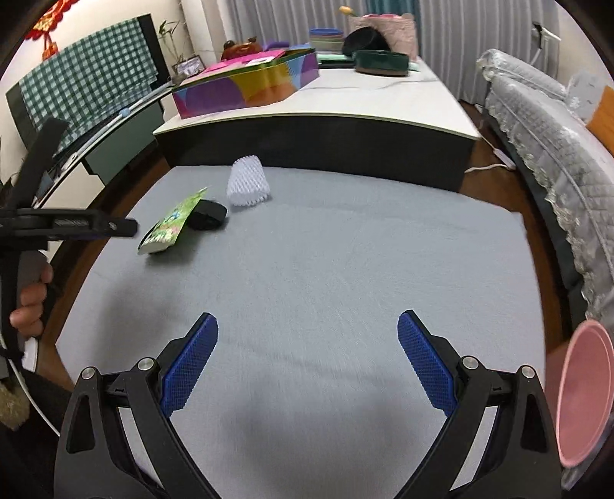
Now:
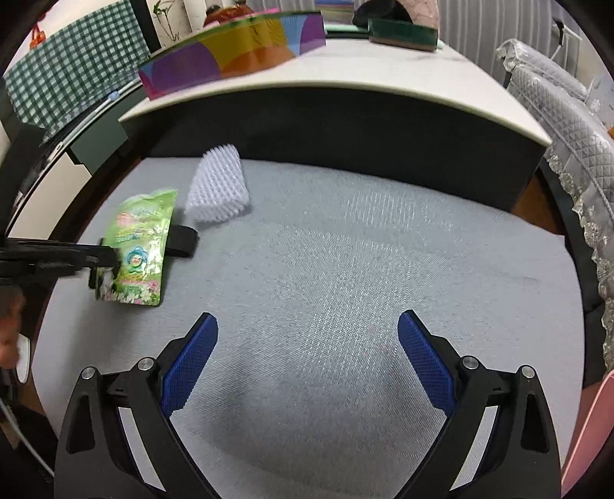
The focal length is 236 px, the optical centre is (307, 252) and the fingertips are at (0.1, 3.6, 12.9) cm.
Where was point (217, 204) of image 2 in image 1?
[249, 192]
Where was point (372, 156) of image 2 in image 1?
[358, 161]
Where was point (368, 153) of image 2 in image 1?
[355, 159]
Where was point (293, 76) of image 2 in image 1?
[298, 108]
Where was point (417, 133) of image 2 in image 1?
[388, 143]
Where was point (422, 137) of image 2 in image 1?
[392, 145]
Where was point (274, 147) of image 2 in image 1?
[285, 157]
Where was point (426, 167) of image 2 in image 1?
[398, 167]
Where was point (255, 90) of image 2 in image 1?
[271, 117]
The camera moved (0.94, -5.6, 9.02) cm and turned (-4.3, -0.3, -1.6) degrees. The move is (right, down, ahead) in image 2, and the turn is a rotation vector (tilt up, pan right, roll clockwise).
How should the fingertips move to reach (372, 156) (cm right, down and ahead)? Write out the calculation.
In image 1: (358, 161)
Lens distortion: small
Corrected for the turn = (358, 161) rotated by (4.3, 0.3, 1.6) degrees = (364, 141)
Parallax in y = 141 - 156 = -15 px
Pixels from centre = 141 - 252 = -111 px
Depth = (focal length * move down - pixels from centre * move ahead) / parallax = (236 * (-5.6) - (-111) * 9.02) / (-15) = (-1321.6 - (-1001.22)) / (-15) = -320.38 / (-15) = 21.4 cm
Right of the camera: about 6.4 cm
Down from the camera: about -9.5 cm
From the fingertips = (right, down, depth) - fingertips = (6.4, -9.5, 21.4) - (0.1, 3.6, 12.9) = (6.3, -13.1, 8.5) cm
Between the fingers? no
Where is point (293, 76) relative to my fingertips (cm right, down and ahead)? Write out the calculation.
In image 1: (298, 108)
Lens distortion: too large to triangulate
Depth: about 17.8 cm
Right of the camera: about -1.3 cm
Down from the camera: about -16.7 cm
From the fingertips = (right, down, depth) - fingertips = (-1.3, -16.7, 17.8) - (0.1, 3.6, 12.9) = (-1.4, -20.3, 4.9) cm
Between the fingers? no
